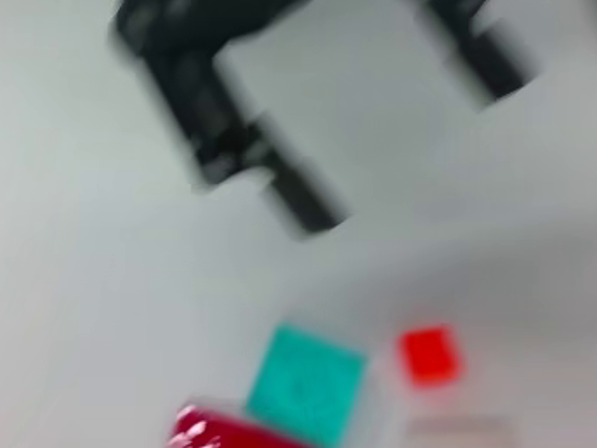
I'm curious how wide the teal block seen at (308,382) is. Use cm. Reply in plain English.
3.1 centimeters wide.
